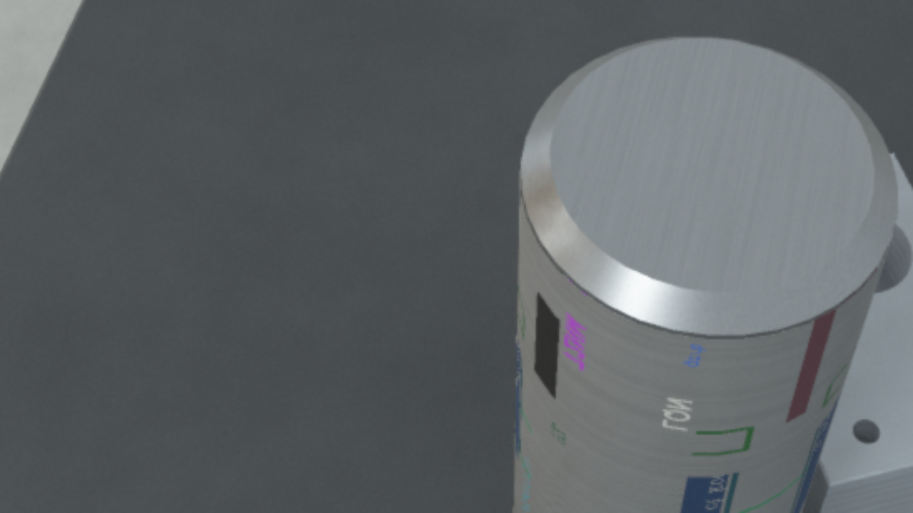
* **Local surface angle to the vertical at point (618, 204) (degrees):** 90°
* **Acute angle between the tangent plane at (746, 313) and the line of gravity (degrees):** 45°
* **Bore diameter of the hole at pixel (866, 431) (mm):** 5 millimeters
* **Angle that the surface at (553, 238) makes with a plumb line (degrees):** 44°
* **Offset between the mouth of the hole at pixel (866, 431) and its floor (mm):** 6 millimeters
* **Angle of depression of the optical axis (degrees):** 55°
